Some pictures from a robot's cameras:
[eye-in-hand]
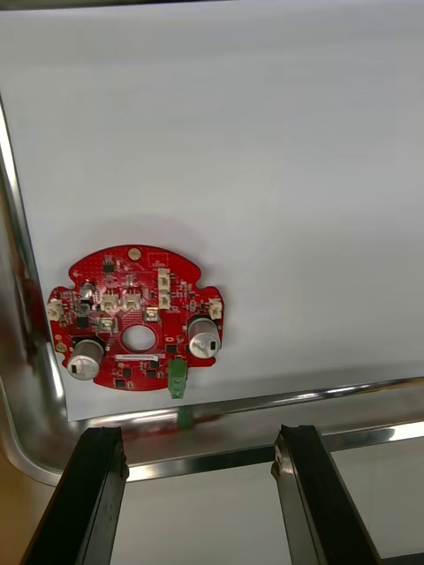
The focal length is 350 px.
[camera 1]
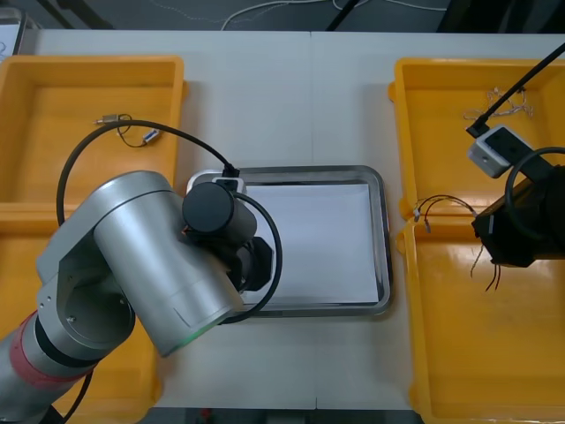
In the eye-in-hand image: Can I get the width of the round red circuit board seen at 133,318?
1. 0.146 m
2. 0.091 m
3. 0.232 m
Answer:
2
